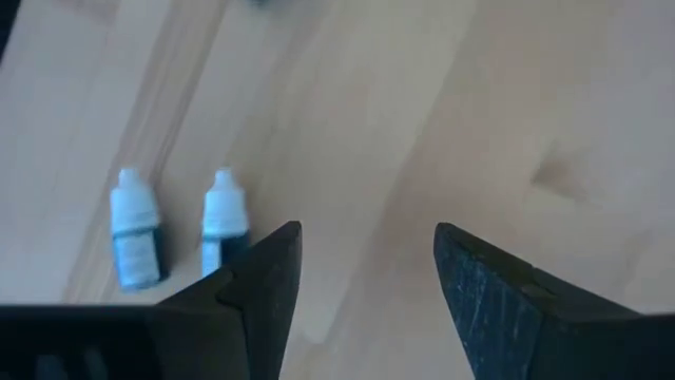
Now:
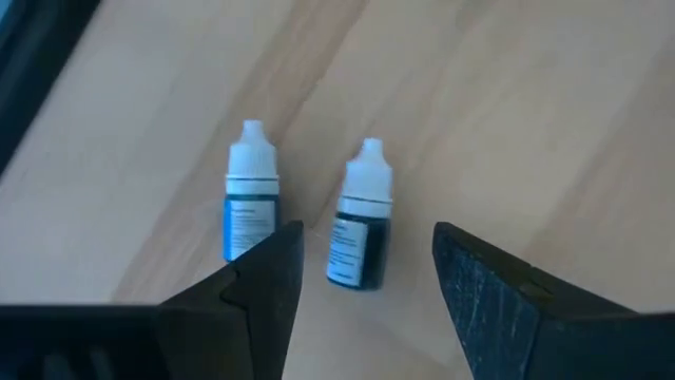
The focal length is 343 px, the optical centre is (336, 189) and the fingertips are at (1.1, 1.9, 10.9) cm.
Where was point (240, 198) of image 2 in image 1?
[123, 235]
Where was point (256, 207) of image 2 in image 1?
[137, 240]
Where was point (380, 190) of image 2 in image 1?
[233, 212]
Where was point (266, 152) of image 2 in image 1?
[143, 192]
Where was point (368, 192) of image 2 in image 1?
[223, 215]
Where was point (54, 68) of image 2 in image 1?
out of view
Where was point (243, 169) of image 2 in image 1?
[122, 210]
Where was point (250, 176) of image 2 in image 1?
[129, 216]
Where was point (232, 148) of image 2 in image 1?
[112, 194]
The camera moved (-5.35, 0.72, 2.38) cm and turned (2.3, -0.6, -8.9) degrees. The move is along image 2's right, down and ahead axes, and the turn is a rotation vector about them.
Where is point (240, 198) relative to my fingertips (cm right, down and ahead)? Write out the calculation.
Match in image 1: (123, 235)
Lens distortion: small
With the camera's turn undone = (123, 235) rotated by (-2.3, 0.6, 8.9) degrees = (121, 215)
Shift in x = 121 - 240 = -119 px
Pixels from centre = 121 - 336 = -215 px
Depth = (focal length * move right - pixels from centre * move ahead) / shift = (343 * (-5.35) - (-215) * 2.38) / (-119) = (-1835.05 - (-511.7)) / (-119) = -1323.35 / (-119) = 11.1 cm
Right of the camera = (x - centre x) * depth / focal length = (240 - 336) * 11.1 / 343 = -3.1 cm
Down from the camera = (y - centre y) * depth / focal length = (198 - 189) * 11.1 / 343 = 0.3 cm
From the fingertips = (right, down, depth) - fingertips = (-3.1, 0.3, 11.1) - (1.1, 1.9, 10.9) = (-4.2, -1.6, 0.2) cm
Would closing now pinch that exact spot? maybe
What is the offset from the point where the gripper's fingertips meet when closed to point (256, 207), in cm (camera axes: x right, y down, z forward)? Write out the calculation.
Match in image 1: (137, 240)
Lens distortion: small
With the camera's turn undone = (137, 240) rotated by (-2.3, 0.6, 8.9) degrees = (134, 223)
Shift in x = 134 - 256 = -122 px
Pixels from centre = 134 - 336 = -202 px
Depth = (focal length * move right - pixels from centre * move ahead) / shift = (343 * (-5.35) - (-202) * 2.38) / (-122) = (-1835.05 - (-480.76)) / (-122) = -1354.29 / (-122) = 11.1 cm
Right of the camera = (x - centre x) * depth / focal length = (256 - 336) * 11.1 / 343 = -2.6 cm
Down from the camera = (y - centre y) * depth / focal length = (207 - 189) * 11.1 / 343 = 0.6 cm
From the fingertips = (right, down, depth) - fingertips = (-2.6, 0.6, 11.1) - (1.1, 1.9, 10.9) = (-3.7, -1.3, 0.2) cm
Would closing now pinch that exact spot? maybe
